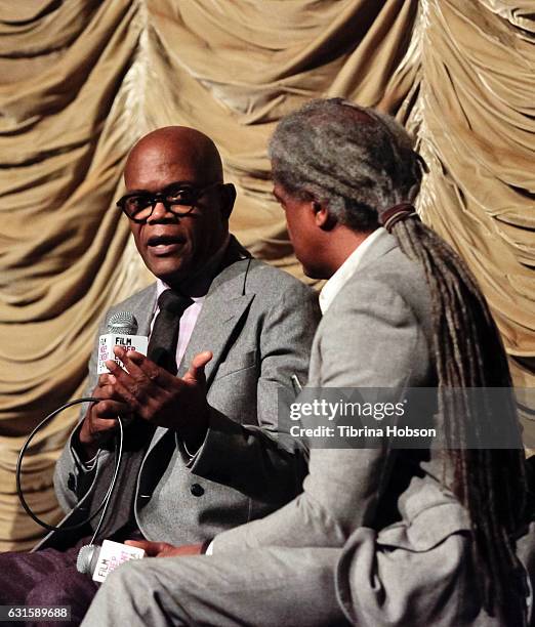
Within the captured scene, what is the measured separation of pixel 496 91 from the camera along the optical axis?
7.65m

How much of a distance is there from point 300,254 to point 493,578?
1.04 metres

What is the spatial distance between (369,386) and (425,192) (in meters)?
4.03

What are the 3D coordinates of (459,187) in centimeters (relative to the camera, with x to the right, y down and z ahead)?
(65, -42, 771)

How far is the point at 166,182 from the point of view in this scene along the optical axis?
5695mm

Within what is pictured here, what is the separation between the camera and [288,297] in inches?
220

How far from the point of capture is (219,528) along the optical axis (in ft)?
16.9

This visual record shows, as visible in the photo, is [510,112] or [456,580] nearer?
[456,580]

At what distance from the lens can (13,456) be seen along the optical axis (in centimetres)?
852

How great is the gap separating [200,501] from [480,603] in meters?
1.52

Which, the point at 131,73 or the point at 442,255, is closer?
the point at 442,255

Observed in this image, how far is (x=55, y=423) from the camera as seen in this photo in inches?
333

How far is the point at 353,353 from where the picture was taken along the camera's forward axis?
3.85 meters

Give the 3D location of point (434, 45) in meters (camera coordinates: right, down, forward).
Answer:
(0.57, -0.92, 7.83)

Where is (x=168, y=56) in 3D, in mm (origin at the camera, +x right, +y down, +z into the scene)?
(-367, -952, 8477)

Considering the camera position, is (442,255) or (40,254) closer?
(442,255)

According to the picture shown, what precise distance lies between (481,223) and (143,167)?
2.13 metres

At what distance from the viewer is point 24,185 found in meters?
8.58

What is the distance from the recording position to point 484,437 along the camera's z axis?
3.95m

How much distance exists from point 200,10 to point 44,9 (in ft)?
2.11

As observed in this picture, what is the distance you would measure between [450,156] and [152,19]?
4.78ft
